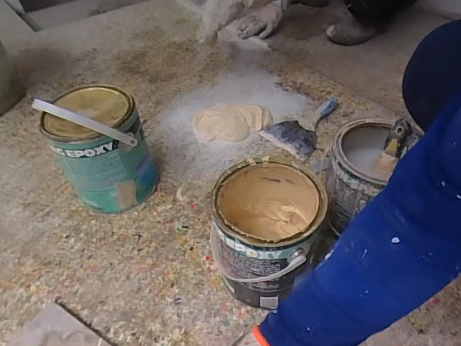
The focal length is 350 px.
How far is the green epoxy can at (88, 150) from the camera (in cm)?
67.8
